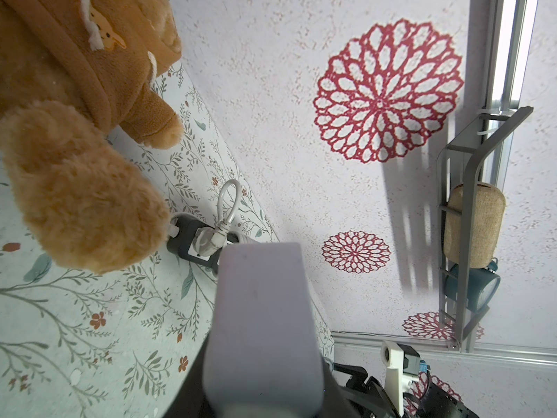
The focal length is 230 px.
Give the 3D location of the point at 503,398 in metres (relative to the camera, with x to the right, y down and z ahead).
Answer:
(0.631, 0.498, 0.703)

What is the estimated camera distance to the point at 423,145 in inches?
15.99

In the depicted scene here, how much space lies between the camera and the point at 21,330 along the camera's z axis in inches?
6.45

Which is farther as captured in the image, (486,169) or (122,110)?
(486,169)

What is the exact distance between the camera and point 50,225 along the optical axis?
4.40 inches

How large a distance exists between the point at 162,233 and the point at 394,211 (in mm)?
486

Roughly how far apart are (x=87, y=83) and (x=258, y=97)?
0.280 m

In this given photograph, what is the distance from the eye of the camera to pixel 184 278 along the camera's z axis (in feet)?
0.995

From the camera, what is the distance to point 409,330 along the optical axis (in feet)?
2.708

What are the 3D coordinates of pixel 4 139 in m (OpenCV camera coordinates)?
(-0.156, -0.037, 0.122)

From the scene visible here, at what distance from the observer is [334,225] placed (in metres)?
0.574

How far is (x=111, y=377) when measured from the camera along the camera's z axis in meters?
0.213

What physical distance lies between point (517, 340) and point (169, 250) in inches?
38.13

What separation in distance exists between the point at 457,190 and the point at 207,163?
1.196 feet

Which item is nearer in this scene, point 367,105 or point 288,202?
point 367,105

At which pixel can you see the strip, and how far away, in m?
(185, 237), 0.273 m

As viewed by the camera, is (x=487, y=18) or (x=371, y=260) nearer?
(x=487, y=18)

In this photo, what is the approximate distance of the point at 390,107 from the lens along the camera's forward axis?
377 mm
